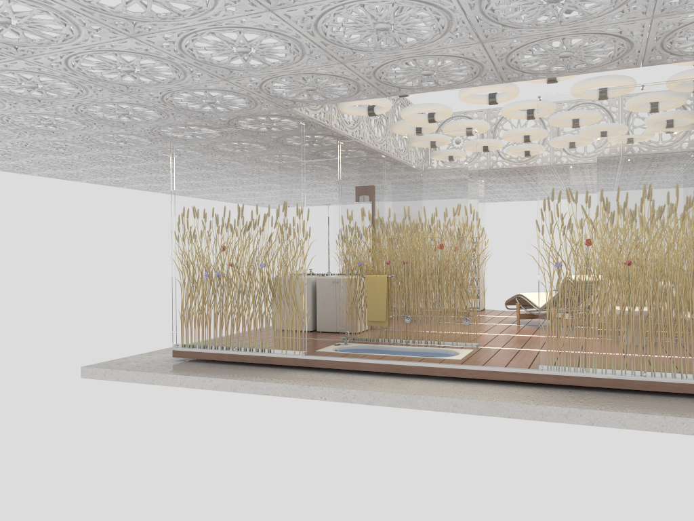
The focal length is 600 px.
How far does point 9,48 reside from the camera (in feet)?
15.9

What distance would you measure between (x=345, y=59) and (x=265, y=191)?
2.13 metres

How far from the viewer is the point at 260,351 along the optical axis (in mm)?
6890

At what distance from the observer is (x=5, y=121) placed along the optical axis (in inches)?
289

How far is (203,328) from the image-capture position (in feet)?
23.6

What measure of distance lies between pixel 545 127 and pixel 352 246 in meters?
2.99

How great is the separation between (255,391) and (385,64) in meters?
3.42

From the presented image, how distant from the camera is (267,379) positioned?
623 cm

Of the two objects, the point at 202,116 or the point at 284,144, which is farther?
the point at 202,116

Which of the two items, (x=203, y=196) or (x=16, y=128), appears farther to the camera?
(x=16, y=128)

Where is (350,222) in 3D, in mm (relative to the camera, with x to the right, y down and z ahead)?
(48, -496, 7789)

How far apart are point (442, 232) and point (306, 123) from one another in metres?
2.20

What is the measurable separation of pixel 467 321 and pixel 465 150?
6.69 feet

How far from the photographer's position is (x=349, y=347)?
7445mm

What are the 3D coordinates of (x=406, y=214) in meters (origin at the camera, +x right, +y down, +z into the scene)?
(0.75, -0.57, 7.49)

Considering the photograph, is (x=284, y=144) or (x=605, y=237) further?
(x=284, y=144)

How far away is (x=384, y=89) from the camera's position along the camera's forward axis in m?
6.09

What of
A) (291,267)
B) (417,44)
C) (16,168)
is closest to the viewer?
(417,44)

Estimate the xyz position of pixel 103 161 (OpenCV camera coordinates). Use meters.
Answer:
(-4.22, -1.72, 10.42)

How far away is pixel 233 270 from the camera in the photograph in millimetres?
7020

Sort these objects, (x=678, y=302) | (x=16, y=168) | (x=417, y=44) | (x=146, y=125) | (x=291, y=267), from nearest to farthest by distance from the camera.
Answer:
(x=417, y=44) < (x=678, y=302) < (x=291, y=267) < (x=146, y=125) < (x=16, y=168)

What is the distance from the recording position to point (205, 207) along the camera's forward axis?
23.5 feet

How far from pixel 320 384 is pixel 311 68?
9.88 feet
